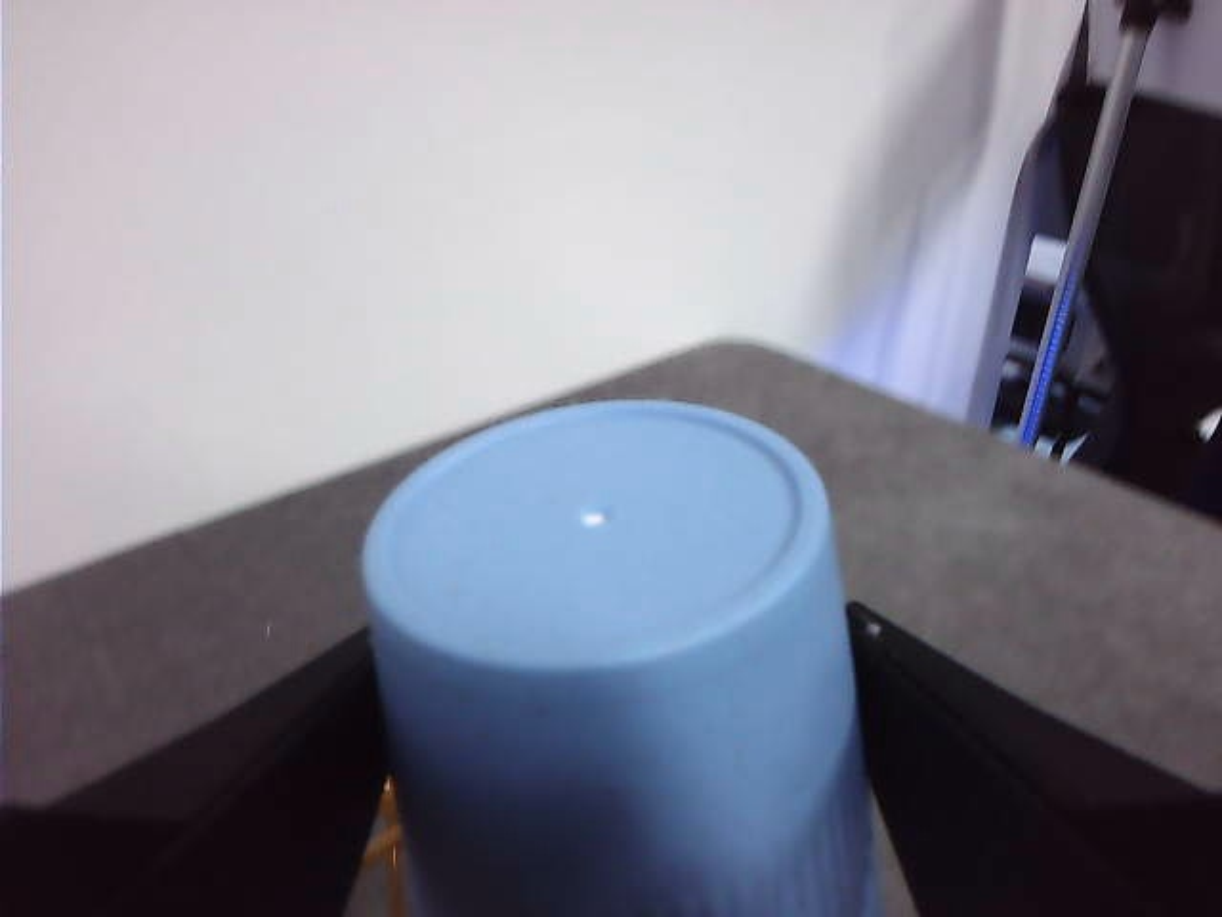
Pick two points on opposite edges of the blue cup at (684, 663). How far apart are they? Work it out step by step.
Physical size ≈ 5.4 cm
Edges: (383, 700), (848, 644)
Size in the image = √((848 - 383)² + (700 - 644)²) = 468 px
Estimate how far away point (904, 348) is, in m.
1.16
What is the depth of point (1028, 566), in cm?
62.0
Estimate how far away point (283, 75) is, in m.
0.54
